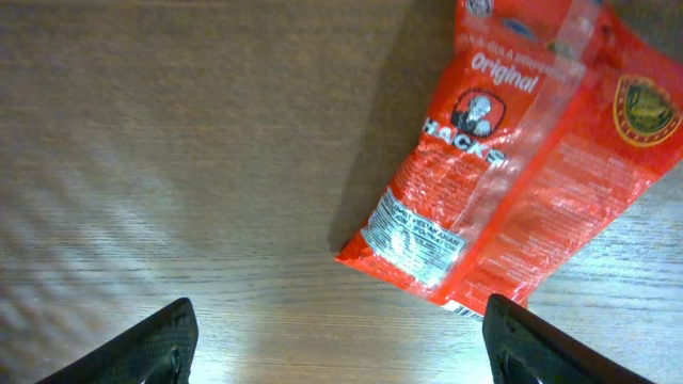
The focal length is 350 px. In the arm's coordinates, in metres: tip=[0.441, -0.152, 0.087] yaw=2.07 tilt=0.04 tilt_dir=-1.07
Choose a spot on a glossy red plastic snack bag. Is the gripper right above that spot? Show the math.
Glossy red plastic snack bag: at (551, 139)
Going straight down, the gripper lands at: (348, 177)
Gap right in the picture ~ 0.078 m
Gap up in the picture ~ 0.034 m
Picture right, in the arm's axes = (cos(yaw), sin(yaw)) = (cos(2.07), sin(2.07)) = (-0.479, 0.878)
Picture up, in the arm's axes = (-sin(yaw), cos(yaw)) = (-0.878, -0.479)
Move = gap right * picture right + gap up * picture up = 0.078 * (-0.479, 0.878) + 0.034 * (-0.878, -0.479) = (-0.067, 0.052) m
Goal = tip + move = (0.441, -0.152) + (-0.067, 0.052) = (0.374, -0.100) m
Length of the move = sqrt((-0.067)**2 + 0.052**2) = 0.085 m
Lined up (within 0.02 m)? 0.085 >= 0.02, so no
